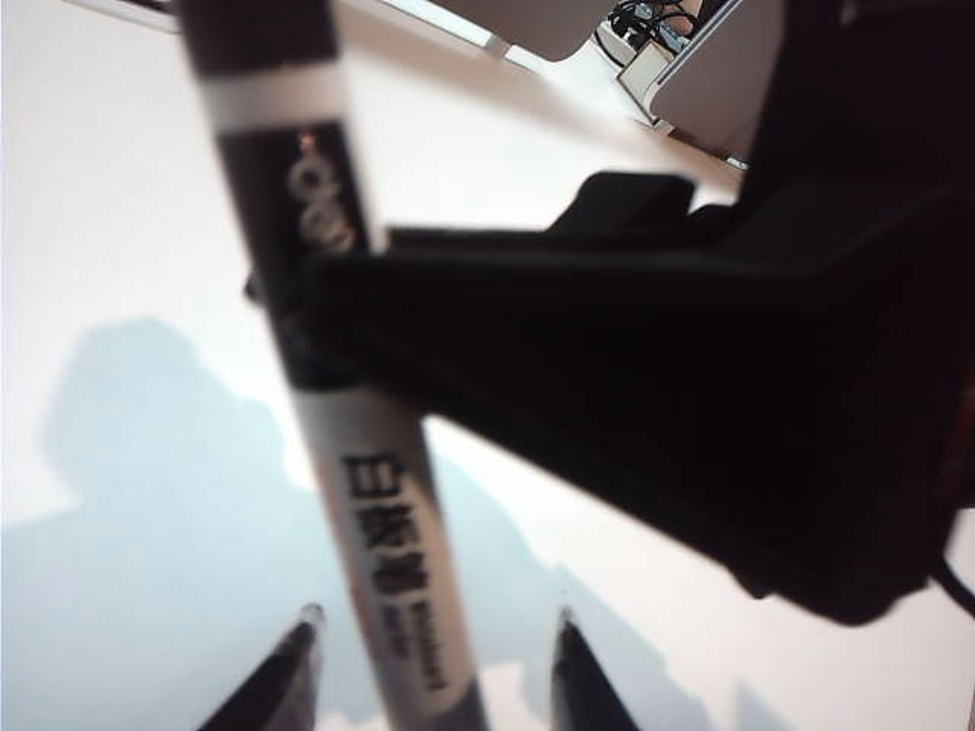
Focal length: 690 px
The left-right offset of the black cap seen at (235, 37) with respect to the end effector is 1.5 cm left.
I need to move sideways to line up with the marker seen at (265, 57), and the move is 1.2 cm left.
